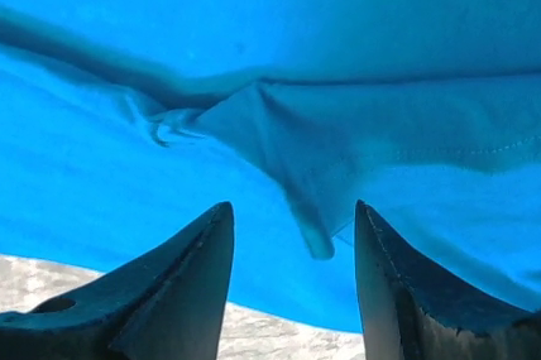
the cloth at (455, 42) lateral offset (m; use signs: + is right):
0.048
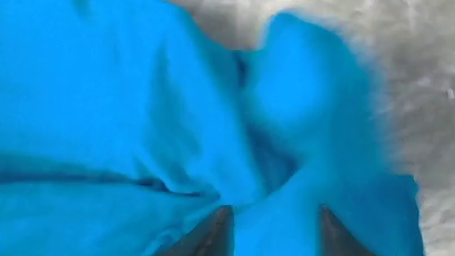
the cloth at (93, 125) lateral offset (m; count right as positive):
-0.148
